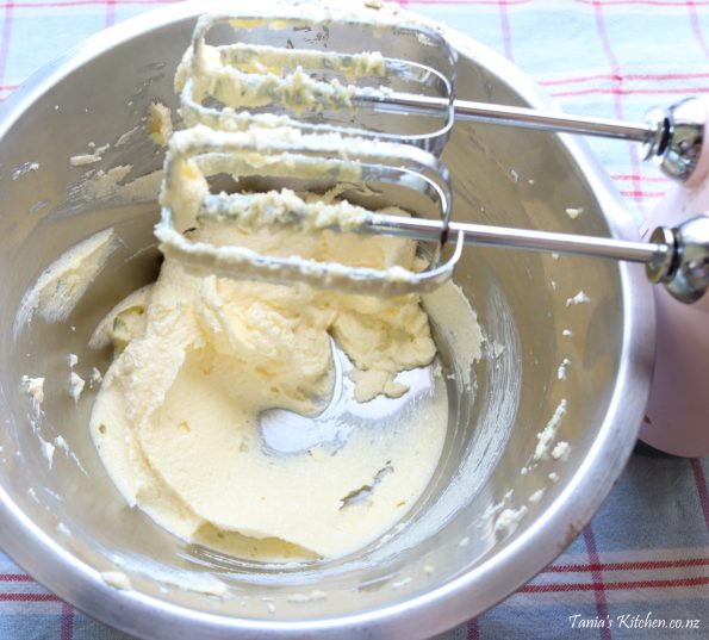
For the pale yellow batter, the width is 138 mm.
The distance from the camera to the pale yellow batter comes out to 466 mm.
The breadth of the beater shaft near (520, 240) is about 5 mm.
